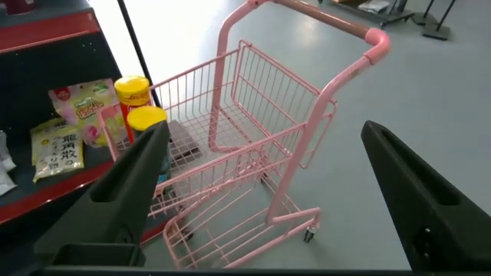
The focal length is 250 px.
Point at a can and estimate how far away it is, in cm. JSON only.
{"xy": [132, 85], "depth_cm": 51.4}
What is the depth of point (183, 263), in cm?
98.7
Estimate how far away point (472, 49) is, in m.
2.260
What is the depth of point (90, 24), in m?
0.521
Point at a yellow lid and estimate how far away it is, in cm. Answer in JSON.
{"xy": [146, 116], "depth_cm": 43.8}
